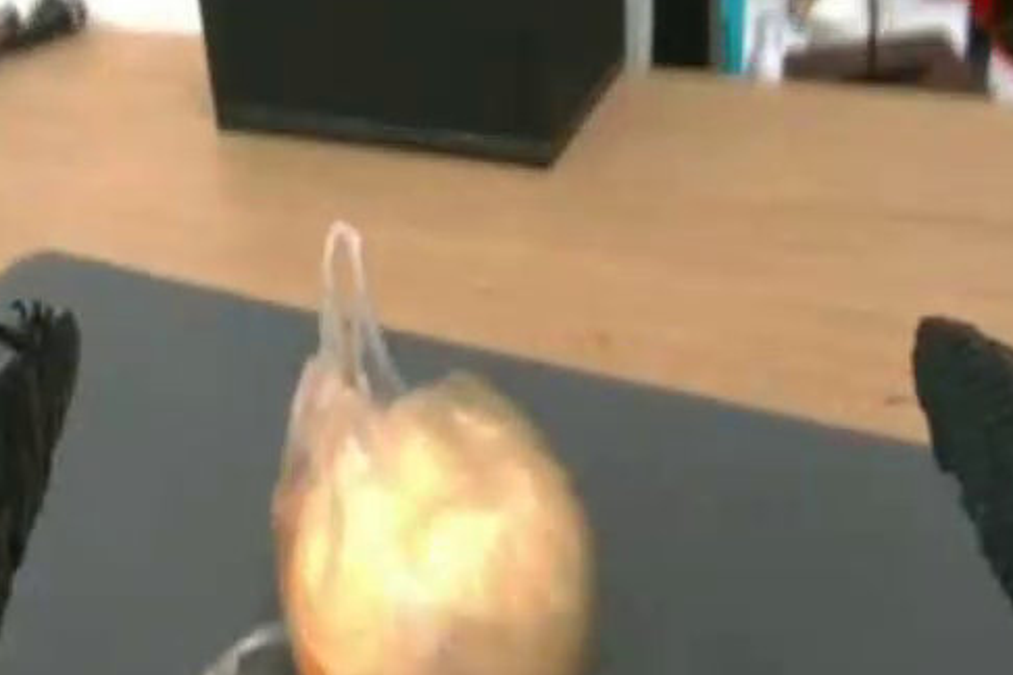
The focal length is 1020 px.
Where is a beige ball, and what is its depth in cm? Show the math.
Location: (434, 540)
Edges: (289, 629), (589, 540)
Span in the image = √((589 − 289)² + (629 − 540)²) = 313 px
True span ≈ 7.4 cm
Distance from the camera = focal length × true span / span in the image = 1020 × 7.4 / 313 = 24.1 cm
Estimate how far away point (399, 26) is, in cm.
49.7
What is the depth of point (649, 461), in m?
0.321
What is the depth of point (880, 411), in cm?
32.8
